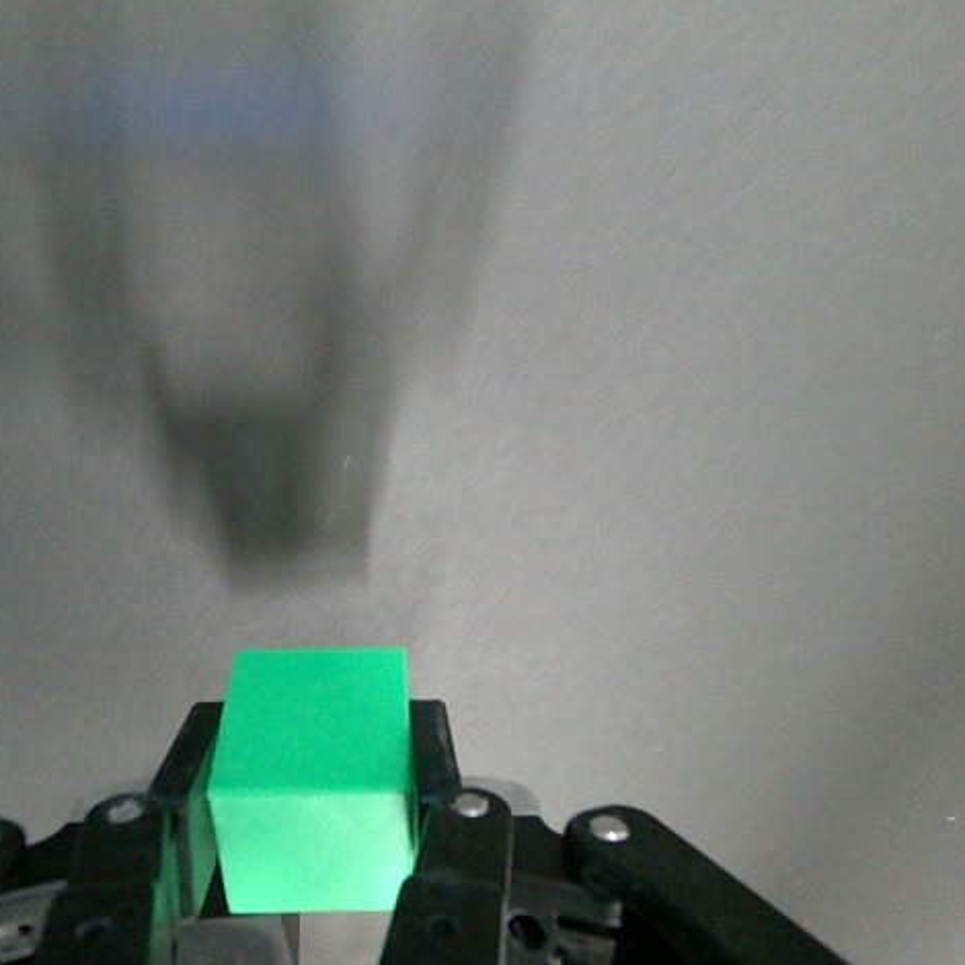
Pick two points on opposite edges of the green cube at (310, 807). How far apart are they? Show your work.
Physical size: about 4.7 cm
Edge pixels: (307, 652), (313, 910)
Apparent size = sqrt((313 - 307)^2 + (910 - 652)^2) = 258 px
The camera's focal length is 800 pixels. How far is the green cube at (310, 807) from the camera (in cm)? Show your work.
Depth = focal length * physical size / apparent size = 800 * 4.7 / 258 = 14.6 cm
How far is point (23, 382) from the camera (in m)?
0.17
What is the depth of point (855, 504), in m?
0.20
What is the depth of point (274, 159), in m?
0.15
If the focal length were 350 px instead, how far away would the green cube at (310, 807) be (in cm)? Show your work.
Depth = focal length * physical size / apparent size = 350 * 4.7 / 258 = 6.4 cm
